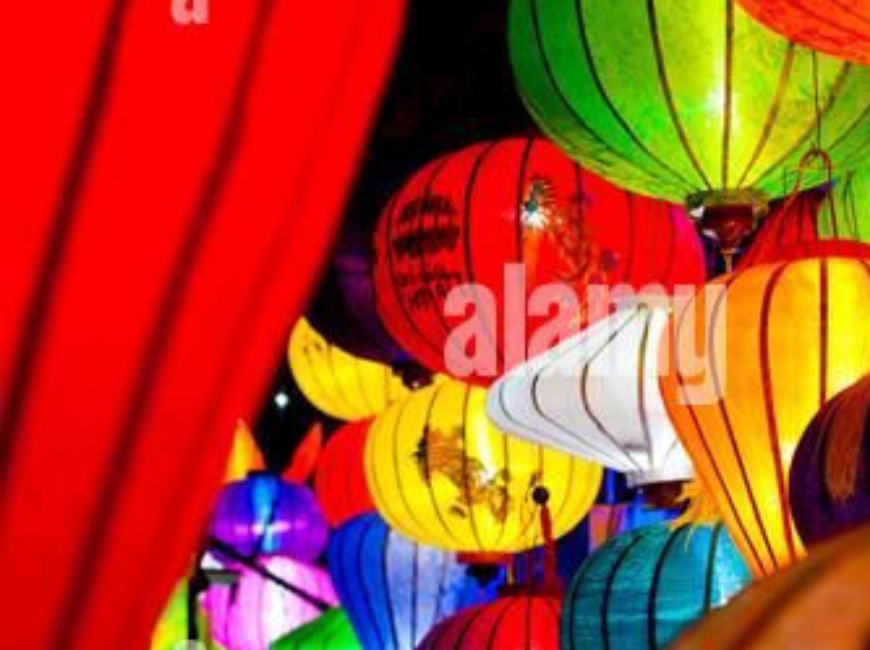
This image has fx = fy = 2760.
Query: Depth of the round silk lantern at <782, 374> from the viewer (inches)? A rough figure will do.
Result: In this image, the depth of the round silk lantern at <782, 374> is roughly 115 inches.
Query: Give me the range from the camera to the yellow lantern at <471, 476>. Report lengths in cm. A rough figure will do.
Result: The yellow lantern at <471, 476> has a depth from the camera of 457 centimetres.
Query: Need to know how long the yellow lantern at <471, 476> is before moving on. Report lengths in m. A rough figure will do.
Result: In the real world, the longest dimension of the yellow lantern at <471, 476> is about 0.38 metres.
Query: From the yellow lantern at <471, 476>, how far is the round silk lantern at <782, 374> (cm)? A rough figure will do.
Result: The real-world distance between the yellow lantern at <471, 476> and the round silk lantern at <782, 374> is approximately 171 centimetres.
